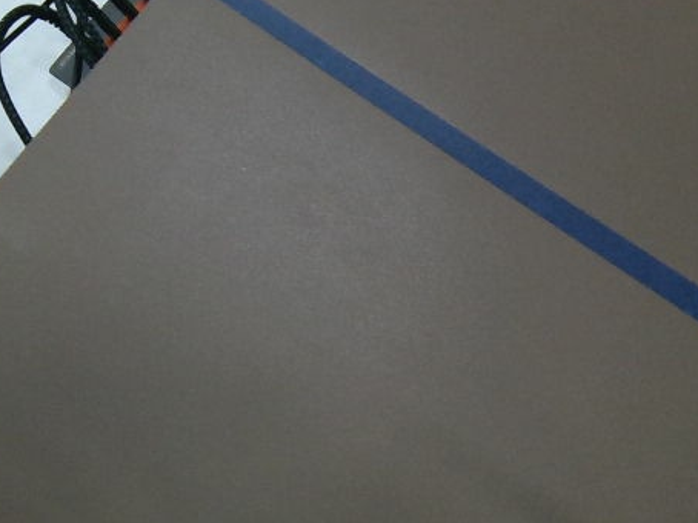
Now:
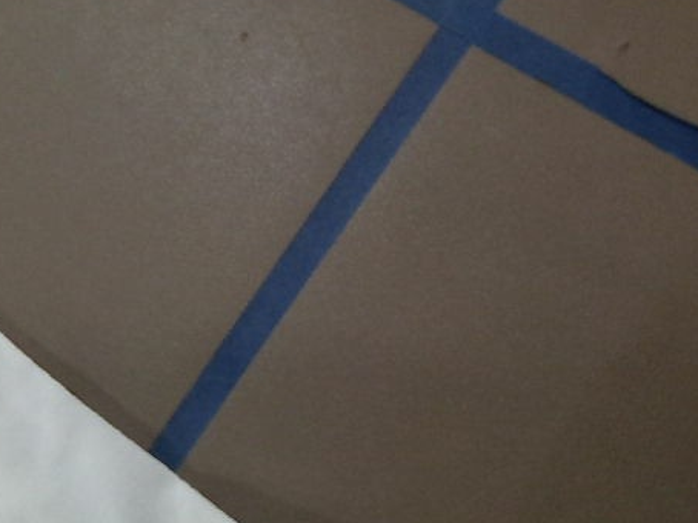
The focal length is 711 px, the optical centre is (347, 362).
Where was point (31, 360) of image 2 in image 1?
out of view
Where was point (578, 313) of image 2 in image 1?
out of view
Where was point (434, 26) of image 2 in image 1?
out of view
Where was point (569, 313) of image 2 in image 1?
out of view
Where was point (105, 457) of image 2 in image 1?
out of view
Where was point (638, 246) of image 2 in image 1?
out of view
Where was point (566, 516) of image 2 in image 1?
out of view
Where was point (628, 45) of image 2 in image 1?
out of view
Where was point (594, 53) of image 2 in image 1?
out of view
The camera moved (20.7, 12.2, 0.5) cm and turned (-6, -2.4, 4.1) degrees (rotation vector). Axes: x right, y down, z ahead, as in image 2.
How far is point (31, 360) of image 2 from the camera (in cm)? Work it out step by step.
Same point in image 1: out of view, so can't triangulate
Depth by eye ≈ 20.2 cm
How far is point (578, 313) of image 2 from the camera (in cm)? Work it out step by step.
Same point in image 1: out of view, so can't triangulate
Depth by eye ≈ 16.7 cm
